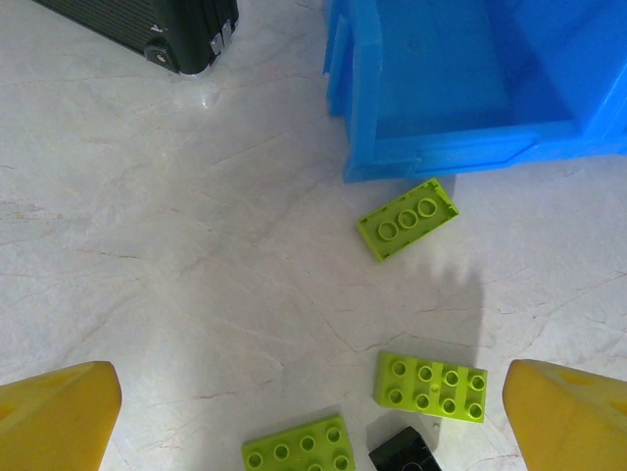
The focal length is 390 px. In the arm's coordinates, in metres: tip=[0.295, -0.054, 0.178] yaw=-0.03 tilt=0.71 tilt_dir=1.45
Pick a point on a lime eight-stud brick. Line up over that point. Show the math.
Lime eight-stud brick: at (316, 445)
Spot straight below the gripper: (292, 352)
Gap right in the image ≈ 0.015 m
Gap up in the image ≈ -0.053 m
Image right, in the arm's axes = (cos(yaw), sin(yaw)) = (cos(-0.03), sin(-0.03)) = (1.000, -0.030)
Image up, in the arm's axes = (-sin(yaw), cos(yaw)) = (0.030, 1.000)
Move = gap right × image right + gap up × image up = 0.015 × (1.000, -0.030) + (-0.053) × (0.030, 1.000) = (0.013, -0.053) m
New position = tip + move = (0.295, -0.054) + (0.013, -0.053) = (0.308, -0.107) m
Distance to move = √(0.013² + (-0.053)²) = 0.055 m
Lined up before the move (within 0.02 m)? 0.055 ≥ 0.02, so no
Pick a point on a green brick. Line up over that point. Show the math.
Green brick: at (414, 215)
Spot straight below the gripper: (292, 352)
Gap right in the image ≈ 0.082 m
Gap up in the image ≈ 0.089 m
Image right, in the arm's axes = (cos(yaw), sin(yaw)) = (cos(-0.03), sin(-0.03)) = (1.000, -0.030)
Image up, in the arm's axes = (-sin(yaw), cos(yaw)) = (0.030, 1.000)
Move = gap right × image right + gap up × image up = 0.082 × (1.000, -0.030) + 0.089 × (0.030, 1.000) = (0.085, 0.087) m
New position = tip + move = (0.295, -0.054) + (0.085, 0.087) = (0.380, 0.033) m
Distance to move = √(0.085² + 0.087²) = 0.122 m
Lined up before the move (within 0.02 m)? 0.122 ≥ 0.02, so no
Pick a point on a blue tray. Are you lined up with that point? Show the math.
Blue tray: at (445, 85)
Spot straight below the gripper: (292, 352)
Gap right in the image ≈ 0.116 m
Gap up in the image ≈ 0.193 m
Image right, in the arm's axes = (cos(yaw), sin(yaw)) = (cos(-0.03), sin(-0.03)) = (1.000, -0.030)
Image up, in the arm's axes = (-sin(yaw), cos(yaw)) = (0.030, 1.000)
Move = gap right × image right + gap up × image up = 0.116 × (1.000, -0.030) + 0.193 × (0.030, 1.000) = (0.122, 0.190) m
New position = tip + move = (0.295, -0.054) + (0.122, 0.190) = (0.417, 0.136) m
Distance to move = √(0.122² + 0.190²) = 0.226 m
Lined up (within 0.02 m)? 0.226 ≥ 0.02, so no
